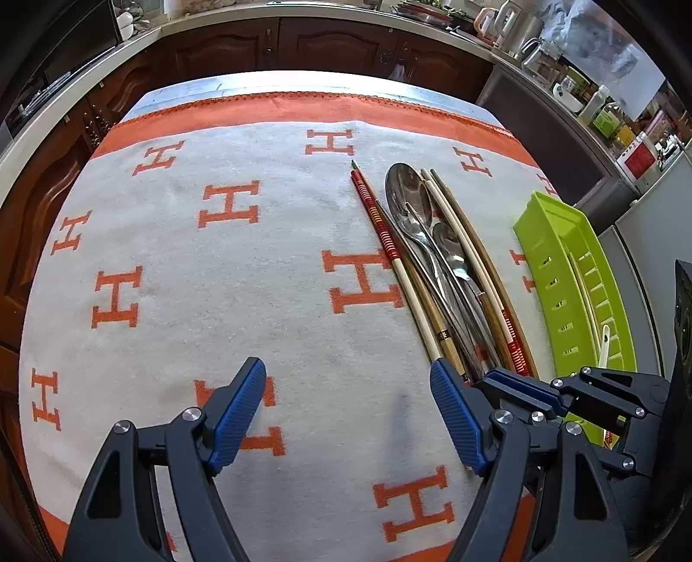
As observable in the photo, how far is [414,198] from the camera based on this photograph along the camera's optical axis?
19.1 centimetres

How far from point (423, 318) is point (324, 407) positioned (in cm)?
8.1

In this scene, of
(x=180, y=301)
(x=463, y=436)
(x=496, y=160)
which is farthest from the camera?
(x=496, y=160)

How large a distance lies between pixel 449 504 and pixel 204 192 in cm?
28.1

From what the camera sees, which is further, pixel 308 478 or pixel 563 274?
pixel 563 274

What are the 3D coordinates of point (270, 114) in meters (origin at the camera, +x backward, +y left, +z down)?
(-0.236, 0.082, -0.197)

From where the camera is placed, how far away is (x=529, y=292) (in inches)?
7.75

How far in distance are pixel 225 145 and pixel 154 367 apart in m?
0.20

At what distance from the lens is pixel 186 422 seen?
67 millimetres

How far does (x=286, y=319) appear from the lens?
0.495 ft

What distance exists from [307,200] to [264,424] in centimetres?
15.5

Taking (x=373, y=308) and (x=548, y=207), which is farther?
(x=548, y=207)

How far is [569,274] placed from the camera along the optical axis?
0.16 metres

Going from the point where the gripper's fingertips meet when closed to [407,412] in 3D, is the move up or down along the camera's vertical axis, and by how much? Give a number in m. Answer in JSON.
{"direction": "down", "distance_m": 0.034}

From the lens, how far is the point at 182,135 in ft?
0.68

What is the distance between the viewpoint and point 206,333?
13.9 cm

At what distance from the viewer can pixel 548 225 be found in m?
0.18

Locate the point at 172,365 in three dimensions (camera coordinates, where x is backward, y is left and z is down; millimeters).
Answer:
(-126, 99, 42)

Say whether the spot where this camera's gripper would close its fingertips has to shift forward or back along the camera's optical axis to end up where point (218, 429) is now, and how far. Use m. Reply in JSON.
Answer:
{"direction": "back", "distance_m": 0.062}

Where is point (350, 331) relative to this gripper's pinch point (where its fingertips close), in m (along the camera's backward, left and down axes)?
(-0.024, -0.004, -0.013)

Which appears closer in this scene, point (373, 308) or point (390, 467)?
point (390, 467)

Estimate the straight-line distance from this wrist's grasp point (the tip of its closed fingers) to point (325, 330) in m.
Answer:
0.03

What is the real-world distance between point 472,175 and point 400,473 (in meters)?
0.29

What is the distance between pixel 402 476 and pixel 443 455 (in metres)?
0.03

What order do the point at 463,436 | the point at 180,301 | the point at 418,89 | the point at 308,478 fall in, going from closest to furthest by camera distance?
the point at 463,436, the point at 308,478, the point at 180,301, the point at 418,89

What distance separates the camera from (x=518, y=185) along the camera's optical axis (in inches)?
10.66

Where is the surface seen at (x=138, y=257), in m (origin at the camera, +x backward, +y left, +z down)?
(-0.148, 0.148, -0.026)
